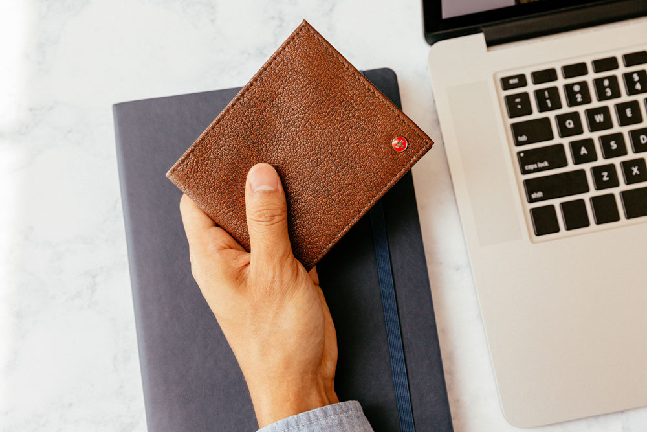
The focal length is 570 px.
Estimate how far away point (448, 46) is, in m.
0.38
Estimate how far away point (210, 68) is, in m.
0.41
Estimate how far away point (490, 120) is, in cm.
36.8
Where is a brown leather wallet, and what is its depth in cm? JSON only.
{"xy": [302, 146], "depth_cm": 33.0}
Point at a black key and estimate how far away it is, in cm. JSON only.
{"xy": [556, 186], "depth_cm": 35.5}
